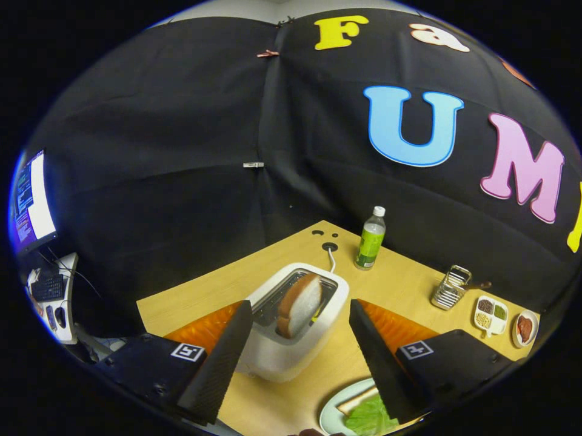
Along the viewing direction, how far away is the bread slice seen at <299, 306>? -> 212 millimetres
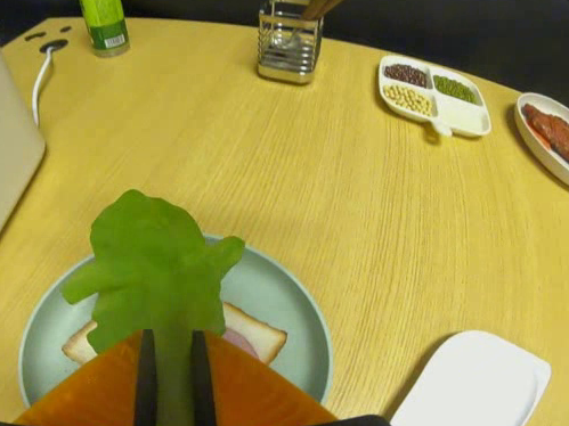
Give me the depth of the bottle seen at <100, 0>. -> 399 millimetres
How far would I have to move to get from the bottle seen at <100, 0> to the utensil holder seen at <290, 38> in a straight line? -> 279 millimetres
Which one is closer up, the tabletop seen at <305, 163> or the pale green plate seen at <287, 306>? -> the pale green plate
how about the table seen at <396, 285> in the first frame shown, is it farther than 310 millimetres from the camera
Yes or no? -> yes
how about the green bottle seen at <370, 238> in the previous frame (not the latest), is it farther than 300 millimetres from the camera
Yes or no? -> yes
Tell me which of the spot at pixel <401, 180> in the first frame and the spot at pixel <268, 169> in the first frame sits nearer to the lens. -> the spot at pixel <401, 180> in the first frame
